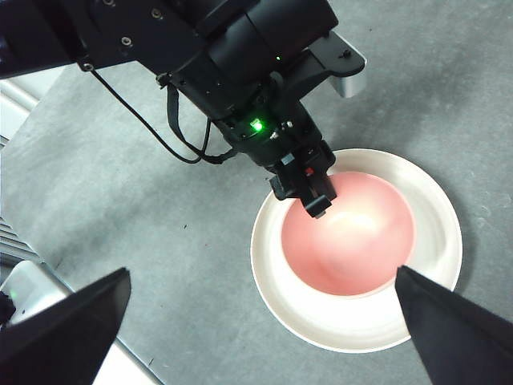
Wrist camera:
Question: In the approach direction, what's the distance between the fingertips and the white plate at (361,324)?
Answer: 16.4 centimeters ahead.

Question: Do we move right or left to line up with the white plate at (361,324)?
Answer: I'd say right.

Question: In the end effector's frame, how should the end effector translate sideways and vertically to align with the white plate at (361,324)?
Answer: It's 9.0 centimeters right and 16.4 centimeters down.

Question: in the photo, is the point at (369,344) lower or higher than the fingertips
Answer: The point at (369,344) is lower in the photo.

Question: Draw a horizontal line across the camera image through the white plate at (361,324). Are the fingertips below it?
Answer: No.

